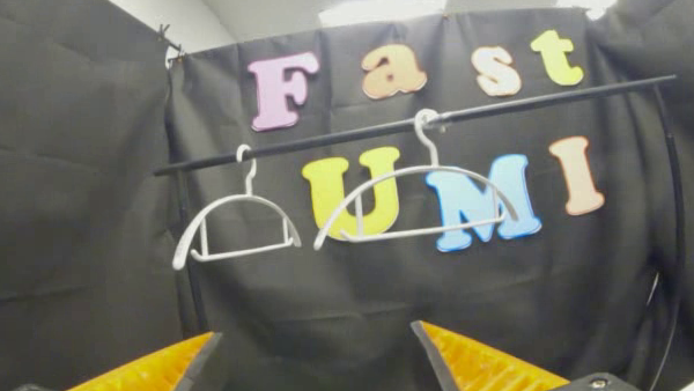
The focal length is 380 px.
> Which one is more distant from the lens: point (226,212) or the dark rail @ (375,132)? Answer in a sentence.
Given point (226,212) and the dark rail @ (375,132), the farther one from the lens is point (226,212).
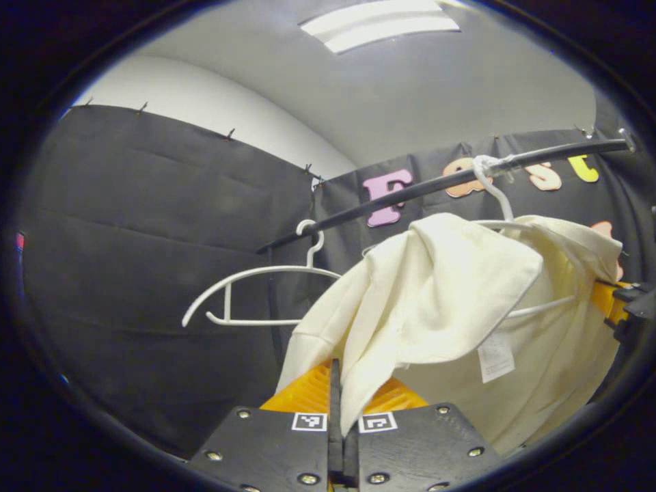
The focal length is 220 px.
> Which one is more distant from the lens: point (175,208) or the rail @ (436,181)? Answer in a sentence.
Given point (175,208) and the rail @ (436,181), the farther one from the lens is point (175,208).
